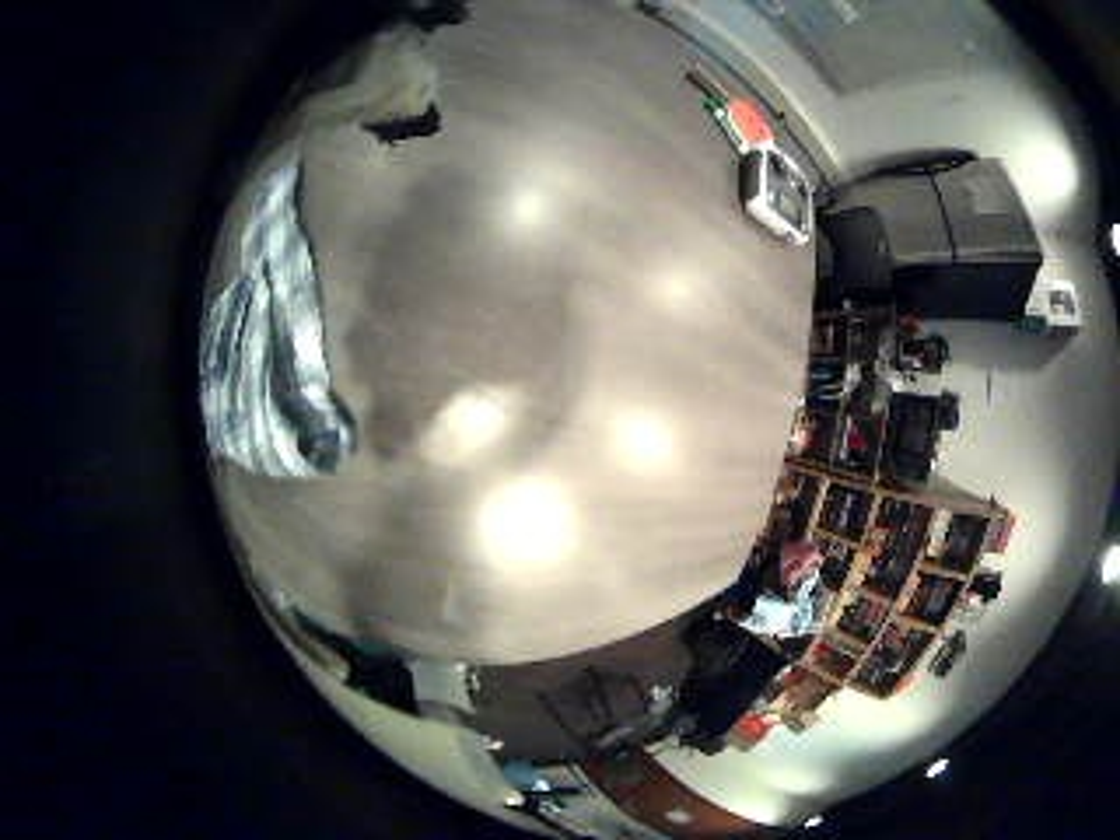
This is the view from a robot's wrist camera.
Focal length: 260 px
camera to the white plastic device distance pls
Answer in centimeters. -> 36.2
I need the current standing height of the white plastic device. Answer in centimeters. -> 5.9
